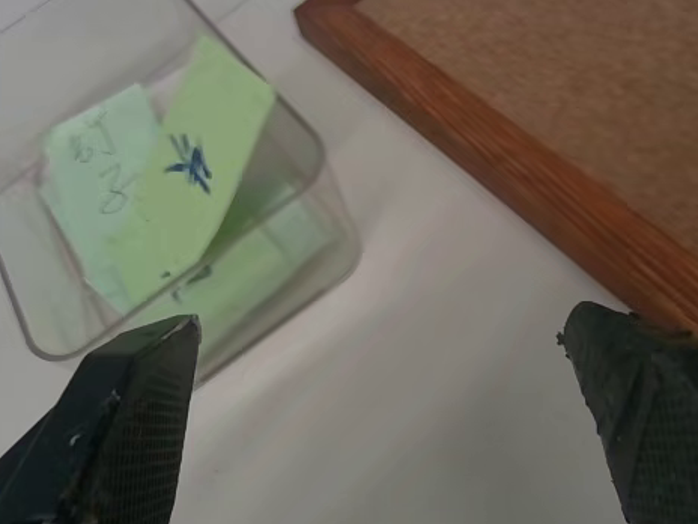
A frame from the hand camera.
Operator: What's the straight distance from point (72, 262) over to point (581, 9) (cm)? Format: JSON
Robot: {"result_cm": 21.0}
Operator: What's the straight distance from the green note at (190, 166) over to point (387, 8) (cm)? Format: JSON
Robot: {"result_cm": 11.3}
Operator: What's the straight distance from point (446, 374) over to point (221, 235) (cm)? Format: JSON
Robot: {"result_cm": 8.6}
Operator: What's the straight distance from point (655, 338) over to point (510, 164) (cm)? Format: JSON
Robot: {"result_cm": 12.5}
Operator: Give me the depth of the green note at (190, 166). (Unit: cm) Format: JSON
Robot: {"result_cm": 20.0}
